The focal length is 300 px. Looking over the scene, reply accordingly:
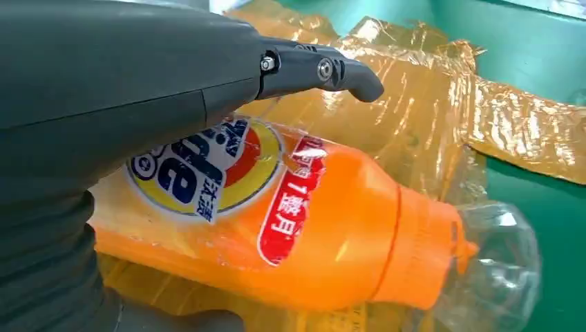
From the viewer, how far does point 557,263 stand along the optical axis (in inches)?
7.51

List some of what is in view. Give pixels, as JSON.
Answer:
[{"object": "glossy orange plastic bottle", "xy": [325, 236]}]

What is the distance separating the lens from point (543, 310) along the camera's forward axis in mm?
170

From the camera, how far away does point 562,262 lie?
0.192 metres

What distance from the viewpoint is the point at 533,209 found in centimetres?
21.8

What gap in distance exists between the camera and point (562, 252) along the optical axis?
0.197 metres

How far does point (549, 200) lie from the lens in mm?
226

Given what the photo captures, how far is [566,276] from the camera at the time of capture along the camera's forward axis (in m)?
0.185
